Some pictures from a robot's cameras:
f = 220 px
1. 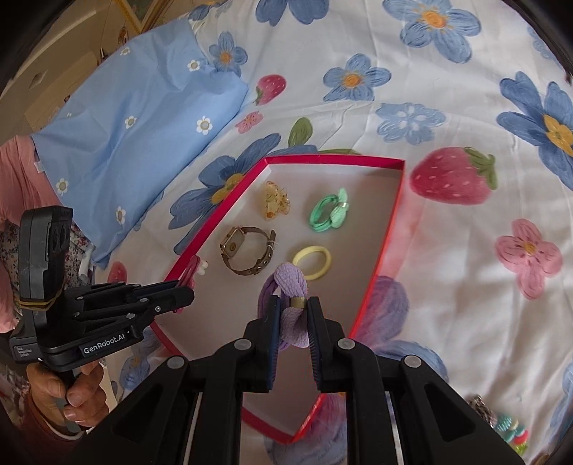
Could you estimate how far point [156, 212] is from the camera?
16.6 in

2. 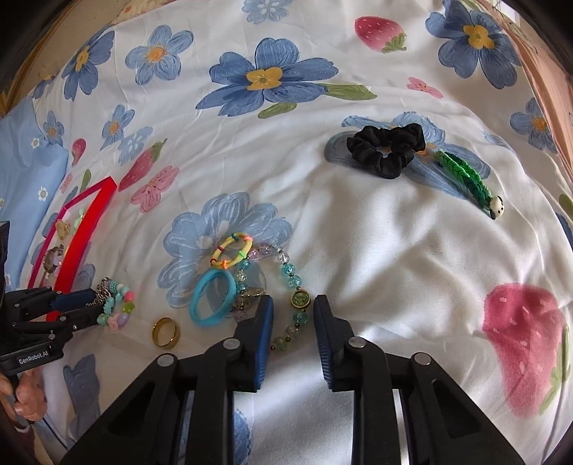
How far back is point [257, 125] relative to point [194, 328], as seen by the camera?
5.0 in

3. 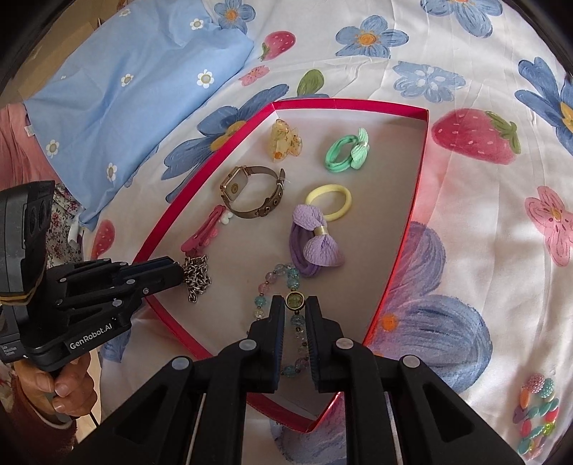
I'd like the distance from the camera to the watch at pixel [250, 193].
8.3 in

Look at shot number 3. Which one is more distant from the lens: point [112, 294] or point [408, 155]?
point [408, 155]

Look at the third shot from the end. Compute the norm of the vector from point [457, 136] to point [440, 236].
6.9 in

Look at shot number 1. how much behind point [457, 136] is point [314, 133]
5.4 in

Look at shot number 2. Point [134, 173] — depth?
11.9 in

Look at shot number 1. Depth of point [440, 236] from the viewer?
6.7 in

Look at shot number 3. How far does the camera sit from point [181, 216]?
8.5 in

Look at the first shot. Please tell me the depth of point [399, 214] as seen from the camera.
8.2 in

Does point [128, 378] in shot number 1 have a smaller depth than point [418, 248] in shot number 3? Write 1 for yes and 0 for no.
0

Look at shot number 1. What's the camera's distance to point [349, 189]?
9.7 in

